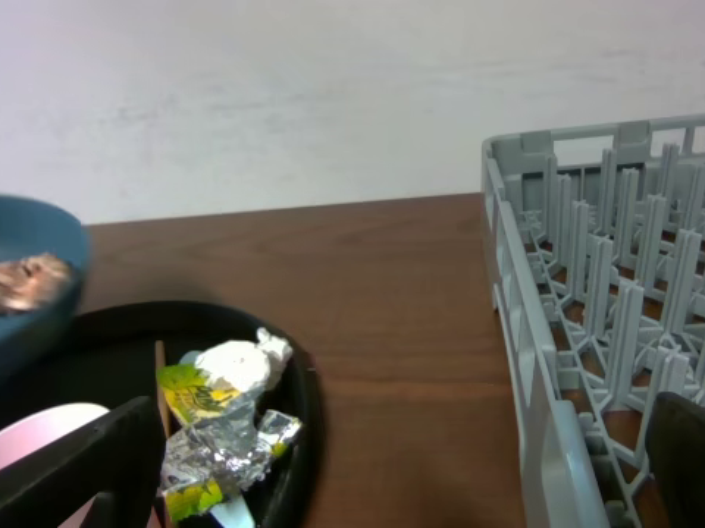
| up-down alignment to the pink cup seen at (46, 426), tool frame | 94 mm down |
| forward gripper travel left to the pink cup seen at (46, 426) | 99 mm |
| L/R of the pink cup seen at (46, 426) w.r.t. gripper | Left |
